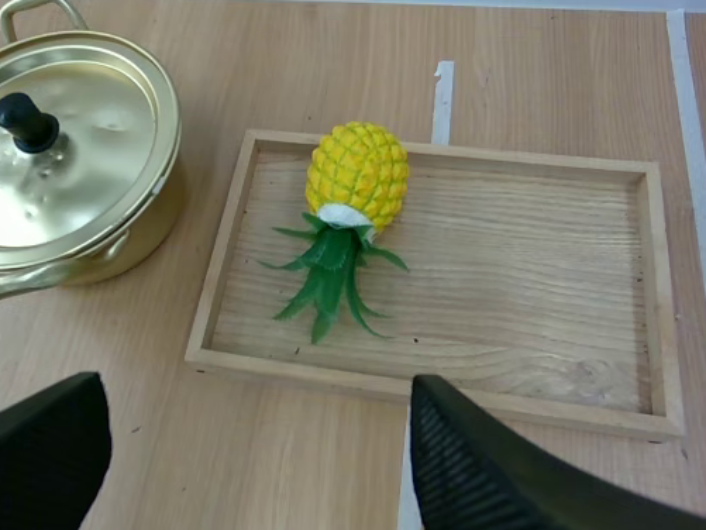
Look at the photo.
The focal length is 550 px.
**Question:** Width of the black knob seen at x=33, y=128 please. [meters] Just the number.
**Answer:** 0.021

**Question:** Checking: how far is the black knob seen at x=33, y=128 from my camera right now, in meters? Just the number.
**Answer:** 0.304

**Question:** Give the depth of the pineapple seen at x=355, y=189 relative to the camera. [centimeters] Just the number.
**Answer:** 29.7

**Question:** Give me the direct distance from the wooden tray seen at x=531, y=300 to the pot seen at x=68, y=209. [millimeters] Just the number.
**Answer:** 268

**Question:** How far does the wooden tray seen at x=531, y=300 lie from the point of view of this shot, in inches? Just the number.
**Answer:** 12.5

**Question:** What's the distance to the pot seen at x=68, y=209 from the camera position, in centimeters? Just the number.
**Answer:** 30.1

